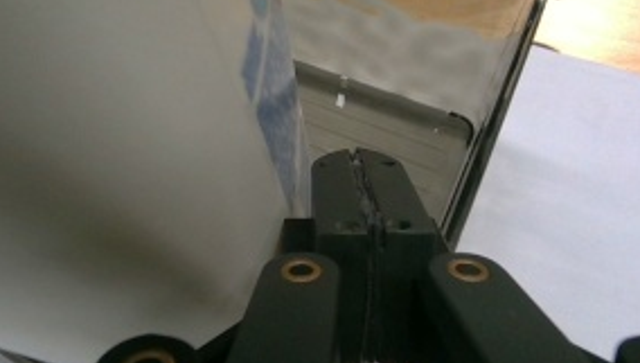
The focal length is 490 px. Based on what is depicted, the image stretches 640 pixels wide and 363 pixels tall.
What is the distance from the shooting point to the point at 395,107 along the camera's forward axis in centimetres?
21.4

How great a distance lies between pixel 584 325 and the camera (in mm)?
170

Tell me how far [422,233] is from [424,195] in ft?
0.386

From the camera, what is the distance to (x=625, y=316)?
0.170 m

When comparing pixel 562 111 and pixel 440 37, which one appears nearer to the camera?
pixel 440 37

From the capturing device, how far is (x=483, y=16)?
0.165 meters

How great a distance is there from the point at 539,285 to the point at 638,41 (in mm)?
159

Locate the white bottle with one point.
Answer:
(46, 104)

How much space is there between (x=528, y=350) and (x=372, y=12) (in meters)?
0.153

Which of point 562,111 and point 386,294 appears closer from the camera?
point 386,294

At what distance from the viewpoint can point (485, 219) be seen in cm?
18.9

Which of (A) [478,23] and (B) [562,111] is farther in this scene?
(B) [562,111]

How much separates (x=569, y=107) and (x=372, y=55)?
0.088 m

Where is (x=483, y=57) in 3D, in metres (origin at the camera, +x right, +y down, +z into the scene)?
(0.060, -0.045, 0.178)

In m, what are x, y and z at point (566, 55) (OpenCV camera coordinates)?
(0.114, -0.058, 0.225)

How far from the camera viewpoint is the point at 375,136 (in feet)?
0.682

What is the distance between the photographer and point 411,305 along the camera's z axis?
7.9 cm

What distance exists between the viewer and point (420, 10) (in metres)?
0.175
